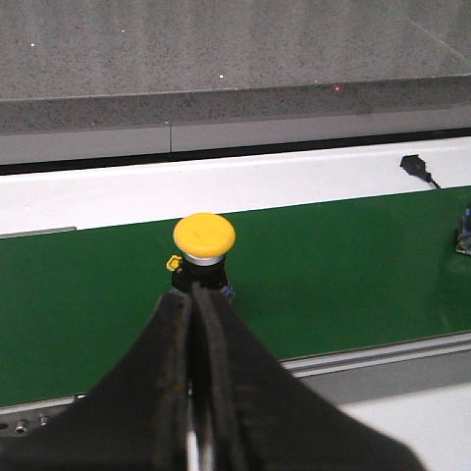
Prompt: 1.6 cm of clearance, enough for the yellow-capped button seen at 204,235?
Response: No

Prompt: Which lies at the greater depth: the green conveyor belt or the yellow-capped button seen at 204,235?
Response: The green conveyor belt

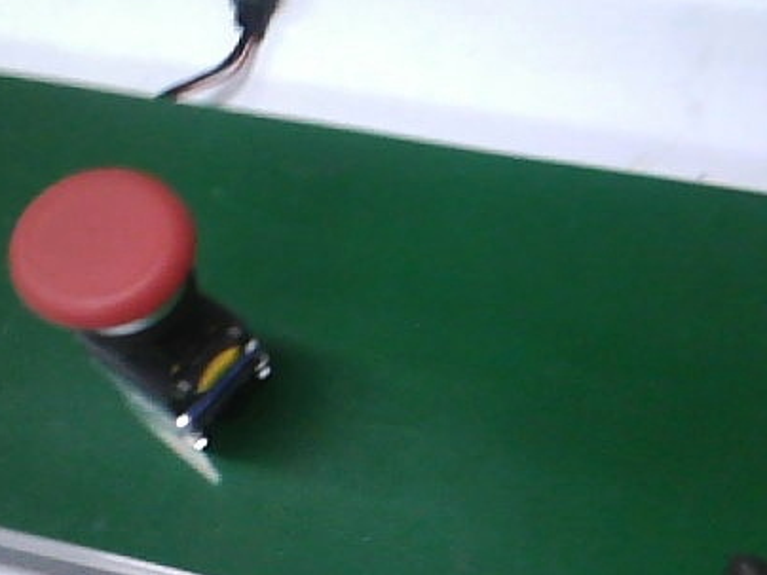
Prompt: 2 cm of clearance, enough for the red button?
Response: No

